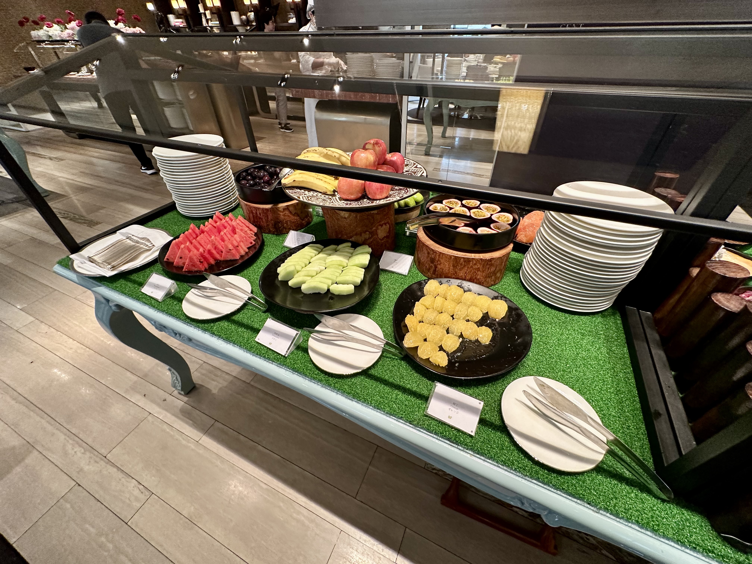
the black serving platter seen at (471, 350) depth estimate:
28.8 inches
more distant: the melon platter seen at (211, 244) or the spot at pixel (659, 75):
the melon platter seen at (211, 244)
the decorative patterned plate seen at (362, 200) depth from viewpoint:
31.2 inches
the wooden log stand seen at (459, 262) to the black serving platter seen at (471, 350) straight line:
8.6 inches
